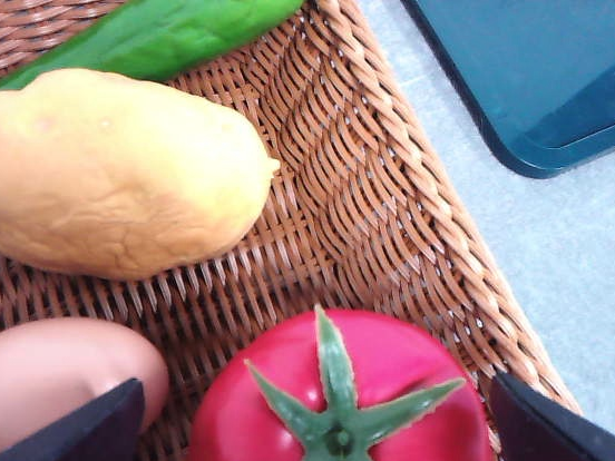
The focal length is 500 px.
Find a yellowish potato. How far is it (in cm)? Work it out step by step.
Location: (110, 172)
Edges: (98, 275), (126, 77)
Apparent size = √((126 − 98)² + (275 − 77)²) = 200 px
True size ≈ 6.2 cm
Depth = focal length × true size ÷ apparent size = 500 × 6.2 ÷ 200 = 15.5 cm
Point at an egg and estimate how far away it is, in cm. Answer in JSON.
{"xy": [49, 373], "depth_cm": 14.3}
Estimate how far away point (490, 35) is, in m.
0.259
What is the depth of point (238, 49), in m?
0.228
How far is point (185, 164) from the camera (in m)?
0.151
